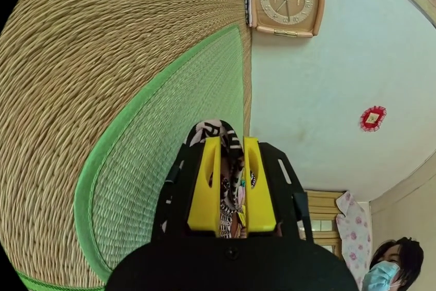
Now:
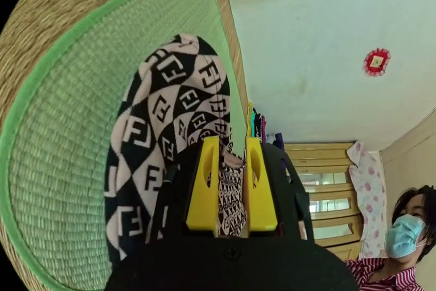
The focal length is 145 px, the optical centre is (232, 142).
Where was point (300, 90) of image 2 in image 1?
[298, 139]
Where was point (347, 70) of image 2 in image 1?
[344, 125]
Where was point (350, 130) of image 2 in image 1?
[341, 181]
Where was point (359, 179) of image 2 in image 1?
[345, 228]
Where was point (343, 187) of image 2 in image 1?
[328, 234]
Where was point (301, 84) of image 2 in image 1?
[300, 133]
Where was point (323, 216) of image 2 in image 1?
hidden
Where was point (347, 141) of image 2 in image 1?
[338, 191]
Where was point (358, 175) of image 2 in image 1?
[345, 224]
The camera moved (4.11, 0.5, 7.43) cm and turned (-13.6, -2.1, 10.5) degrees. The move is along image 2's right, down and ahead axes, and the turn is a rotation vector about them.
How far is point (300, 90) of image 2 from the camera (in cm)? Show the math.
Match in image 1: (298, 139)
Lens distortion: too large to triangulate
Depth by eye: about 116.2 cm
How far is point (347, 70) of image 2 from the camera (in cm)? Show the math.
Match in image 1: (344, 125)
Lens distortion: too large to triangulate
Depth by eye: about 84.9 cm
